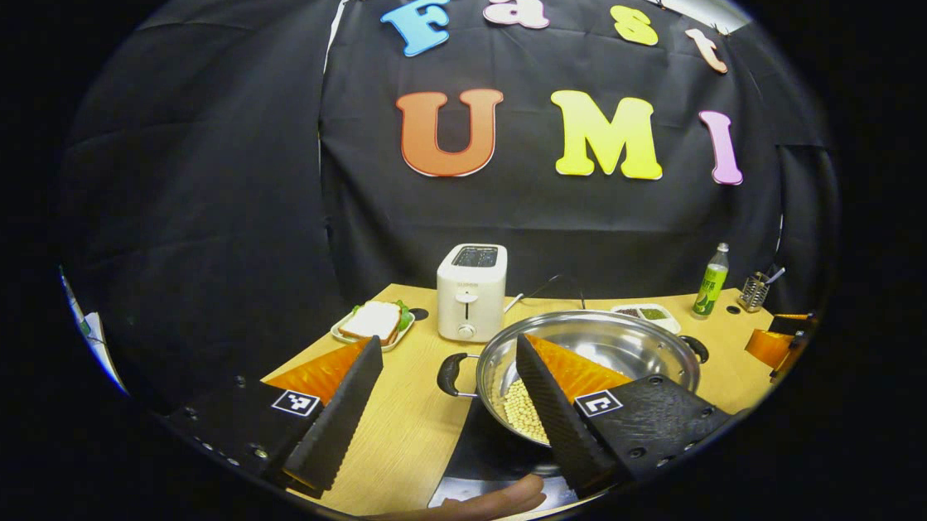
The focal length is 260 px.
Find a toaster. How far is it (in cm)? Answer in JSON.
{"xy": [471, 291], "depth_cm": 40.8}
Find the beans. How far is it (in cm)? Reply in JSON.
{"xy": [521, 415], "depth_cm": 20.6}
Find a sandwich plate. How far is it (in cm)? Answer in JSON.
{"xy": [372, 322], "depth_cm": 41.8}
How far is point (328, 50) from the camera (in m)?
0.685
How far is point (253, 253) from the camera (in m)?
0.538
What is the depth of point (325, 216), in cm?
73.8
